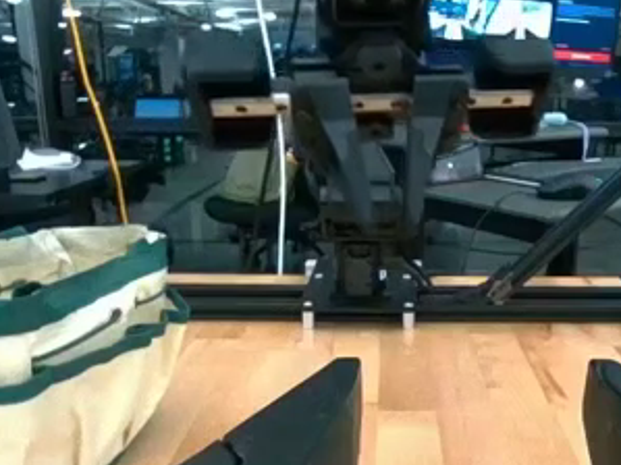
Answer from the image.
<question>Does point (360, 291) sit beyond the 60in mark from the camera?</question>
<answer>No.</answer>
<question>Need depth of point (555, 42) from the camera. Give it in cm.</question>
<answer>Maybe 136.9cm.</answer>
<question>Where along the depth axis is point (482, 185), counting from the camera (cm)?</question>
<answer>The camera is 119.2cm from point (482, 185).</answer>
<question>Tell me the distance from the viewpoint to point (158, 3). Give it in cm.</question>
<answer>It's roughly 366.7cm from the lens.</answer>
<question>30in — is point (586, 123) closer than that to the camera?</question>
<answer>No.</answer>
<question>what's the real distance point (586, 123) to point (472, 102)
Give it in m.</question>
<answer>Roughly 1.300m.</answer>
